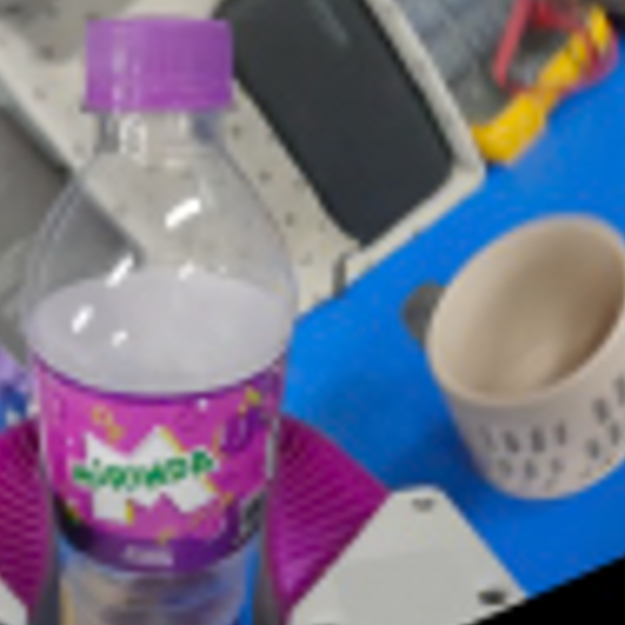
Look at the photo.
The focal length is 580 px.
The distance between the lens and the spot at pixel x=315, y=315 is 0.466 m.
Along the camera's viewing axis, the spot at pixel x=408, y=349 is 0.379 m out.
Between the spot at pixel x=601, y=229 and the spot at pixel x=555, y=329, the object deeper in the scene is the spot at pixel x=555, y=329.
The straight-line distance between the spot at pixel x=83, y=535 and the spot at pixel x=315, y=315 is 0.356 m.
In the depth comparison of the spot at pixel x=83, y=535 and the spot at pixel x=588, y=475, the closer one is the spot at pixel x=83, y=535.
